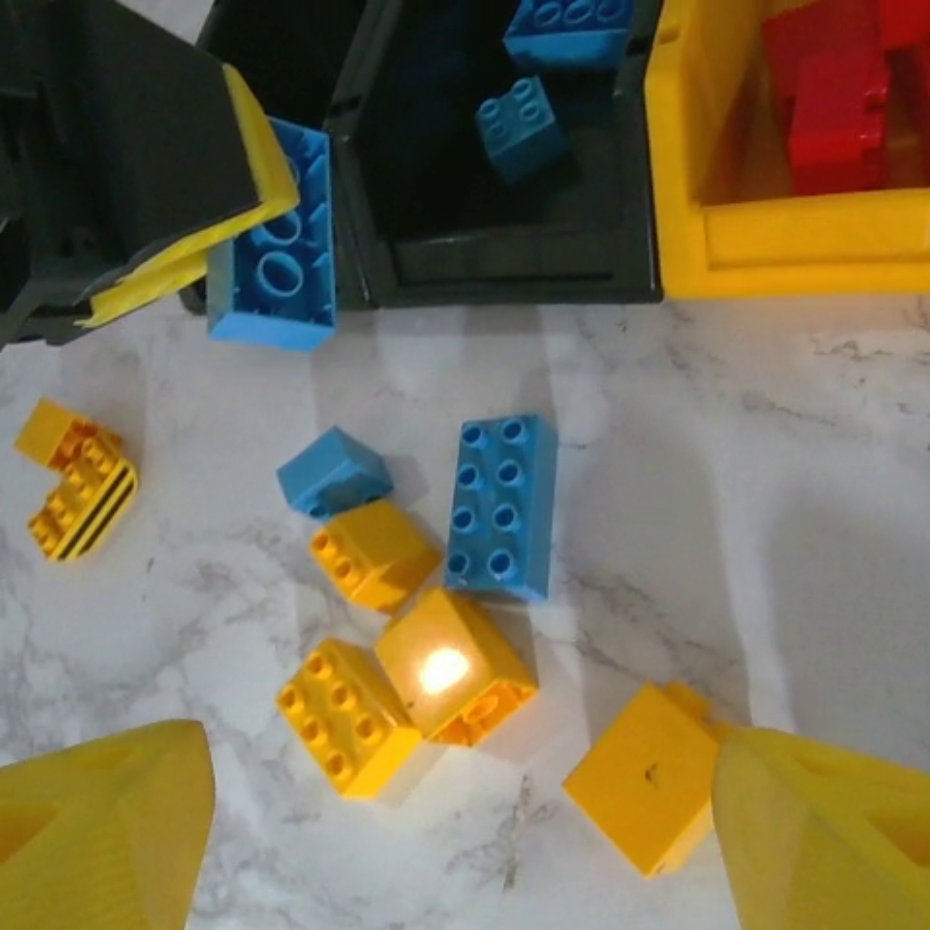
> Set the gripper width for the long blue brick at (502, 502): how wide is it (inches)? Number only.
1.4
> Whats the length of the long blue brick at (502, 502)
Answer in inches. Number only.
2.5
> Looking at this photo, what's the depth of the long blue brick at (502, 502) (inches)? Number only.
10.4
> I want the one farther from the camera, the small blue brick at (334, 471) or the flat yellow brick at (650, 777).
small blue brick
